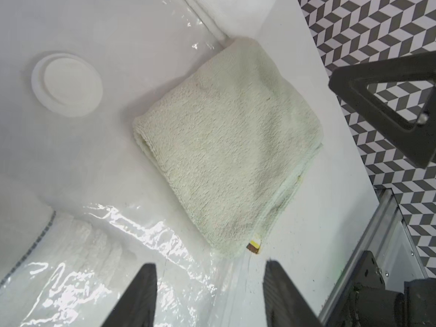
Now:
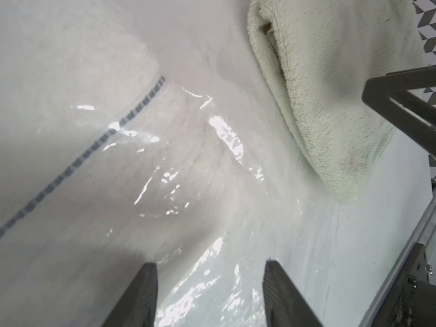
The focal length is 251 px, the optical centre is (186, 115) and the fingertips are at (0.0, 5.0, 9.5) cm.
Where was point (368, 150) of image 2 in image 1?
[259, 210]
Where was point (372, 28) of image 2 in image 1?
[255, 108]
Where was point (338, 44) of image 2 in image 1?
[216, 132]
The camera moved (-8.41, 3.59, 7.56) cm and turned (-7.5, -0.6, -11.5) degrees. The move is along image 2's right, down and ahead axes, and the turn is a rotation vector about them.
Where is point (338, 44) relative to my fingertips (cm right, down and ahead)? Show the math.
Same point in image 1: (216, 132)
Lens distortion: small
With the camera's turn undone = (216, 132) rotated by (7.5, 0.6, 11.5) degrees = (218, 105)
Parallax in x = 218 - 338 = -120 px
Pixels from centre = 218 - 186 = 32 px
Depth = (focal length × move right - pixels from centre × move ahead) / parallax = (251 × (-8.41) - 32 × 7.56) / (-120) = (-2110.91 - 241.92) / (-120) = -2352.83 / (-120) = 19.6 cm
Right of the camera ≈ 11.9 cm
Down from the camera ≈ -5.2 cm
From the fingertips = (right, down, depth) - fingertips = (11.9, -5.2, 19.6) - (0.0, 5.0, 9.5) = (11.9, -10.2, 10.1) cm
Is that point where the fingertips would close? no
